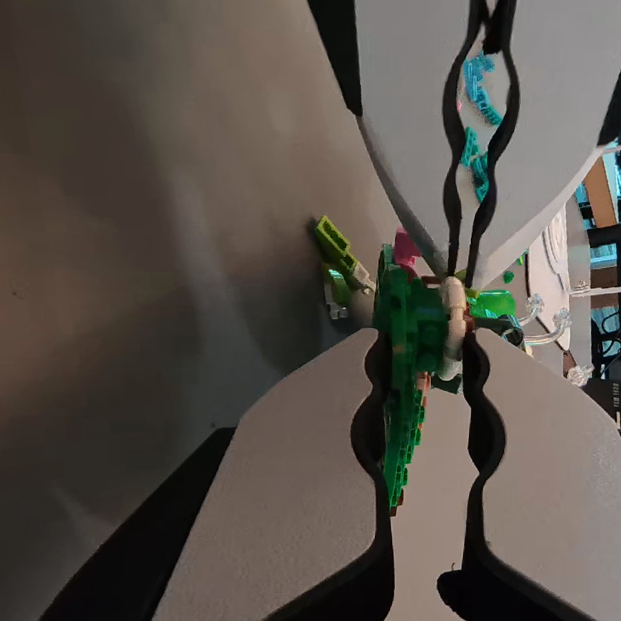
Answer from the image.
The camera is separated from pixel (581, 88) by 11.9 cm.
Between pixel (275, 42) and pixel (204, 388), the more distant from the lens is pixel (275, 42).
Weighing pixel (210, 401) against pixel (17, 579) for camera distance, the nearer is pixel (17, 579).
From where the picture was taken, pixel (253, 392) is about 18.0 cm away.
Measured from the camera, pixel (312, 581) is 6.7 cm away.
